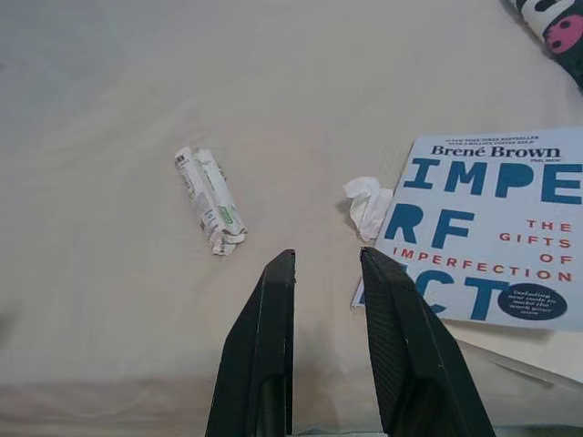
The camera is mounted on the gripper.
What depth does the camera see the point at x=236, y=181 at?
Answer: The depth is 37.6 cm.
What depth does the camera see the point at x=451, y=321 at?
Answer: The depth is 23.7 cm.
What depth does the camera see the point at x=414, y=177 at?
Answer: The depth is 32.4 cm.
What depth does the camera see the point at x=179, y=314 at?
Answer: The depth is 30.0 cm.
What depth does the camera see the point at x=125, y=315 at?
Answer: The depth is 31.0 cm.
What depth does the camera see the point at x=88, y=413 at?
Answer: The depth is 30.7 cm.
